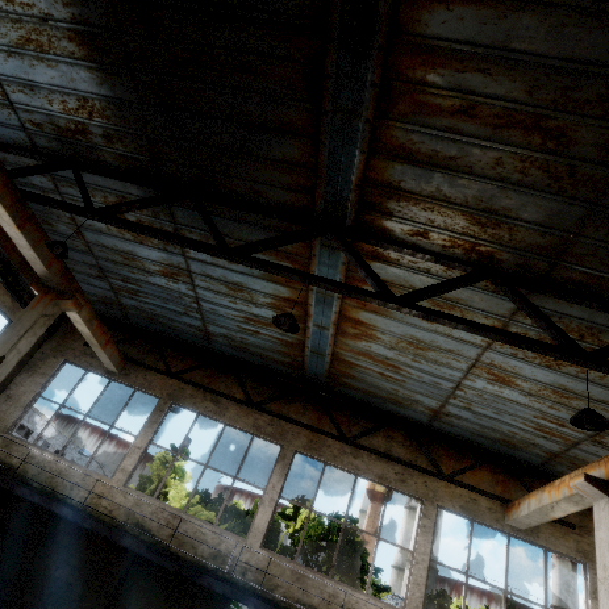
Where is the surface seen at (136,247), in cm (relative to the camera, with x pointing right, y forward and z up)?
(-436, 1065, 149)

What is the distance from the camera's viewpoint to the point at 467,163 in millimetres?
6022

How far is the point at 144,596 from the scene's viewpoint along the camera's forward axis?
10.5 m

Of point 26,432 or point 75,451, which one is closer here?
point 75,451

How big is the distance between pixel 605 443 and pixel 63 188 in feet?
46.1

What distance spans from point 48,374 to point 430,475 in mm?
12162

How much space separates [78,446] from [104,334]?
5442cm

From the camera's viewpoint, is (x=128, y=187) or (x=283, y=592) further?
(x=283, y=592)

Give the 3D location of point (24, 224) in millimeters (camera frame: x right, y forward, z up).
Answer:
(-5703, 8280, 1648)

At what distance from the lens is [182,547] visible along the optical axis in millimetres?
10896

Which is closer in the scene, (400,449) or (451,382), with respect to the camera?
(451,382)

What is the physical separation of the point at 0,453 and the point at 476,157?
14202 millimetres

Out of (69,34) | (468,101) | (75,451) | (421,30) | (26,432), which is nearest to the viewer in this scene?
(421,30)

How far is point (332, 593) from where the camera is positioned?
10.5m

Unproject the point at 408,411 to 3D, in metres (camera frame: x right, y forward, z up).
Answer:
(3.03, 12.63, -3.09)

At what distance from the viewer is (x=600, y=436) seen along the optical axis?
1007cm

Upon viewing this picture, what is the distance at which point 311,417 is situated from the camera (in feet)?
42.6

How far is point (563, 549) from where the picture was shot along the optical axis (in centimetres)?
1130

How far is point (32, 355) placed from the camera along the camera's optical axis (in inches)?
540

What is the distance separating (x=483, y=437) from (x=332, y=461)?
14.1 feet

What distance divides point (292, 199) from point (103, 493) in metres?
9.64

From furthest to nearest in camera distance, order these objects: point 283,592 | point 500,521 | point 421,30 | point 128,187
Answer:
point 500,521, point 283,592, point 128,187, point 421,30

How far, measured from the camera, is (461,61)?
503cm
